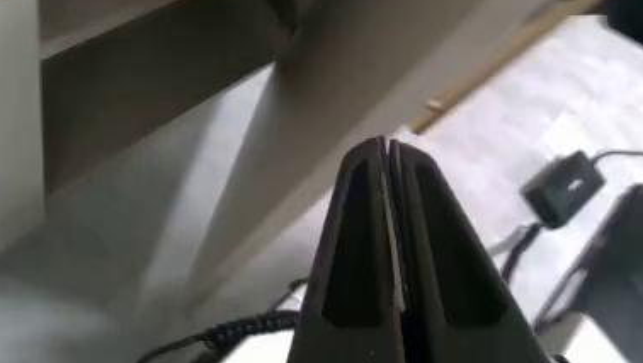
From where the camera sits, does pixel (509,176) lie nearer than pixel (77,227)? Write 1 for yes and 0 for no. 0
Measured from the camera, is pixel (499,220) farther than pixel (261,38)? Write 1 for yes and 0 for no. 1
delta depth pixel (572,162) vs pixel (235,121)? about 286 millimeters
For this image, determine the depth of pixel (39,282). about 693 millimeters
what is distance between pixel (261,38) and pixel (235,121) about 151 millimeters
